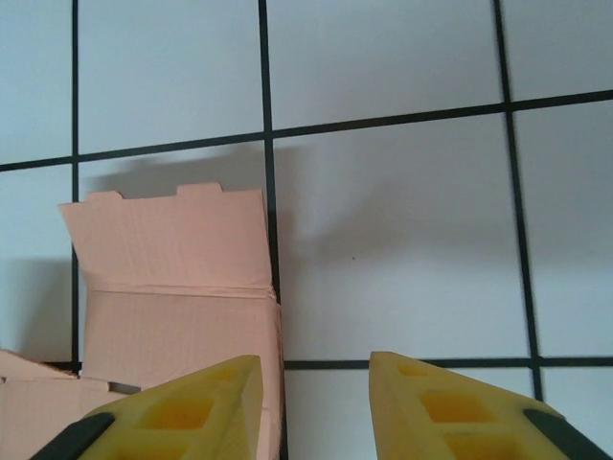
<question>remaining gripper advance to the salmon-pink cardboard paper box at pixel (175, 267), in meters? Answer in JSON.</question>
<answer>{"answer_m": 0.07}</answer>
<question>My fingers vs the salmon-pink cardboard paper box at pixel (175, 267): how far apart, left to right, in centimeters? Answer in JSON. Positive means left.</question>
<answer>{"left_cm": 6}</answer>
